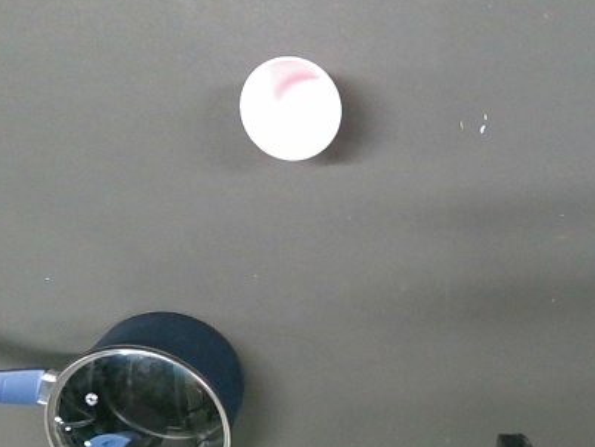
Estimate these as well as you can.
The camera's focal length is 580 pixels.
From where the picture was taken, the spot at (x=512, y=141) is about 19.6 inches away.
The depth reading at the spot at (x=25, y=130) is 22.1 inches.
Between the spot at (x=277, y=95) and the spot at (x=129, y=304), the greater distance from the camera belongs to the spot at (x=129, y=304).
